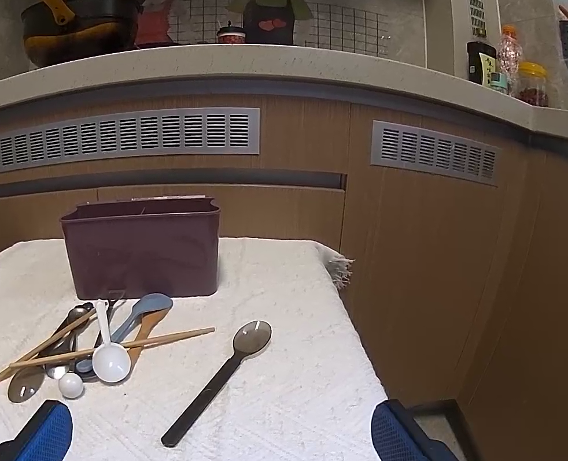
Q1. camera to pixel 434,96 longer than camera to the black-handled spoon seen at 217,382? (Y/N)
A1. Y

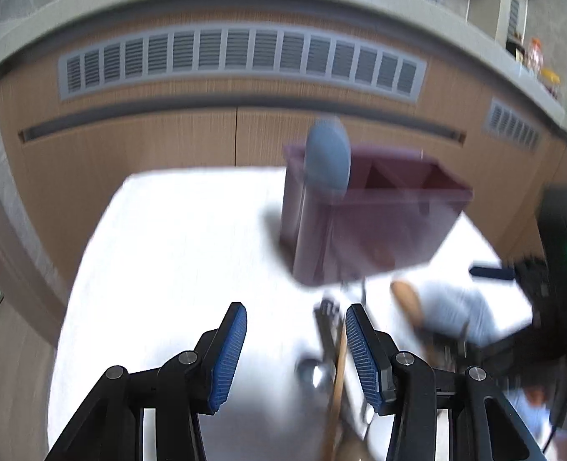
Q2. camera to the blue spoon seen at 329,159 longer than camera to pixel 300,242? (Y/N)
A2. N

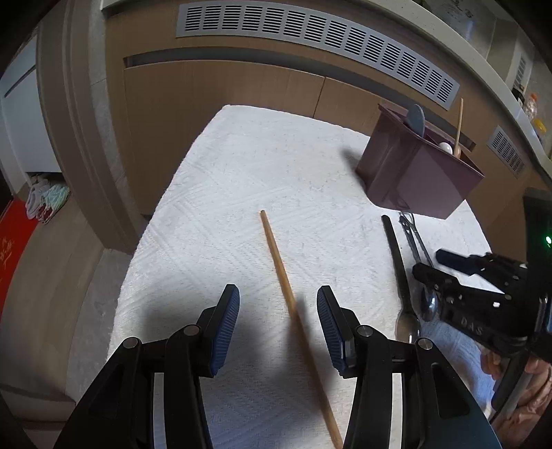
Q3. camera to the wooden chopstick seen at 286,294 longer than camera to pixel 313,378? (Y/N)
A3. Y

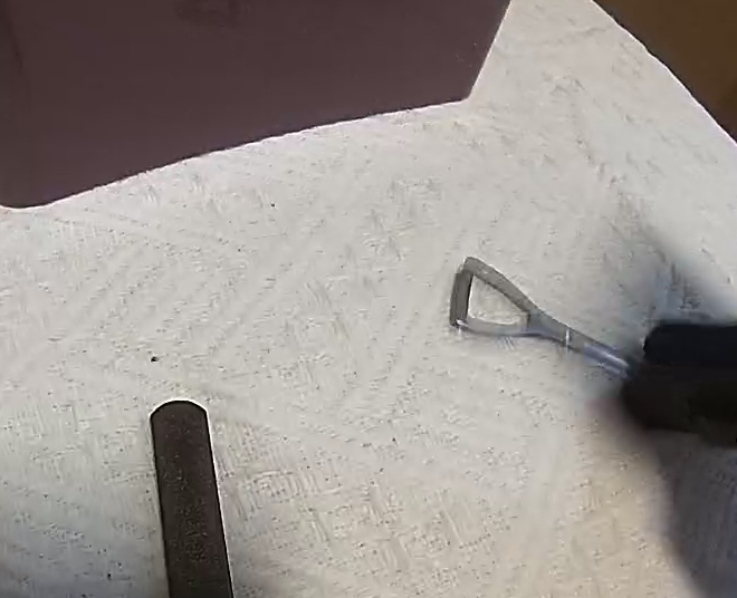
Q4. camera to pixel 34,321 longer than camera to the dark spoon seen at 193,520? (Y/N)
A4. Y

